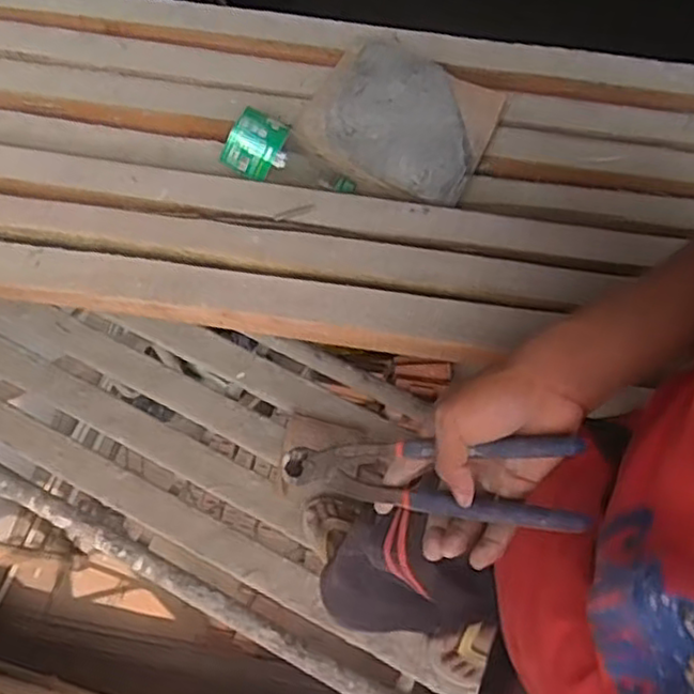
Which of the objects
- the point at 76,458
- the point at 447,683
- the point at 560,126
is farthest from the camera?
the point at 76,458

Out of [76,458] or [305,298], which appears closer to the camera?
[305,298]

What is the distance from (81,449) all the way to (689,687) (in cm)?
125.5

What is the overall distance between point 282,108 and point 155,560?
3.028ft

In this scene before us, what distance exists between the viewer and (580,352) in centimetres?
43.4

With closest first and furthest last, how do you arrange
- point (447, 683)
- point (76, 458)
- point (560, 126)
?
point (560, 126) < point (447, 683) < point (76, 458)

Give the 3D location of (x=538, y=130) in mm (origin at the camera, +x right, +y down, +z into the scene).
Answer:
(186, -213, 681)

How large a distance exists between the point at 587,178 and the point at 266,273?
0.326m

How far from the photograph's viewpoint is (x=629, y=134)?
685mm

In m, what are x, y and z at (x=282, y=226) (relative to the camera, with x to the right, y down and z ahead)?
(-0.057, -0.109, 0.617)

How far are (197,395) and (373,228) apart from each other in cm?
88.1

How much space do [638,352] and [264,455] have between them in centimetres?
103.9

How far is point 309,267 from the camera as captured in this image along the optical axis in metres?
0.603

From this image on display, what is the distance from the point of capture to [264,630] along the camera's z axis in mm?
1291

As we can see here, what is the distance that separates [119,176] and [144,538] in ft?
2.890

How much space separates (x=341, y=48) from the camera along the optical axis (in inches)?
27.46

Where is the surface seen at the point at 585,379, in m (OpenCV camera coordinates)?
(0.141, 0.016, 0.432)

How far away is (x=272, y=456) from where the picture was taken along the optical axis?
1.393 metres

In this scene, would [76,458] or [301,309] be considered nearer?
[301,309]

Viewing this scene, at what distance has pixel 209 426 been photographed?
1417mm

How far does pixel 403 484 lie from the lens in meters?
0.496

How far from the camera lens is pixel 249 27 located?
70.7 centimetres
